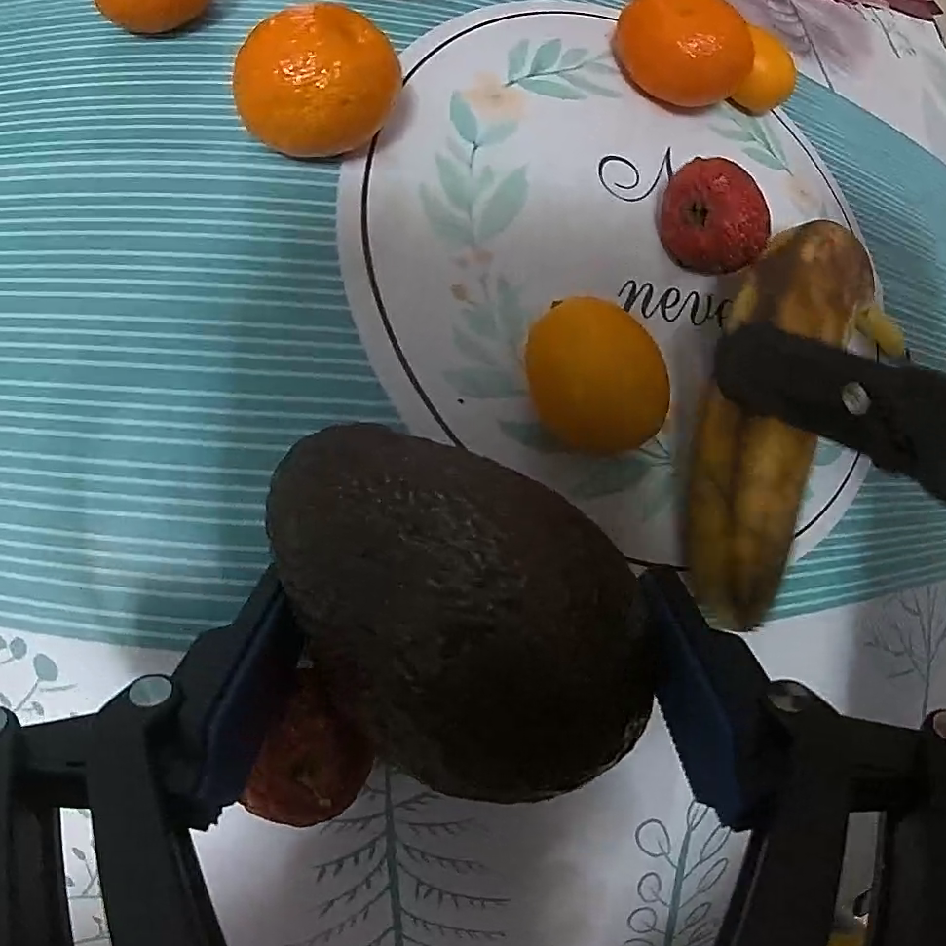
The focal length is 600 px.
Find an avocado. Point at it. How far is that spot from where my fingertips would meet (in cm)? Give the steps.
Where the fingertips would meet: at (463, 578), depth ≈ 13.1 cm
Avocado: at (470, 617), depth ≈ 8.1 cm
Forward = object depth − fingertip depth = 8.1 − 13.1 = -5.0 cm
Right of the fingertips ≈ 0.1 cm
Down from the fingertips ≈ -0.8 cm
Total distance = √(forward² + right² + down²) = √((-5.0)² + 0.1² + (-0.8)²) = 5.1 cm
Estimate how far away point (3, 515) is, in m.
0.107
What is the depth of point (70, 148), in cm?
12.5
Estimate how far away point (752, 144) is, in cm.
19.0
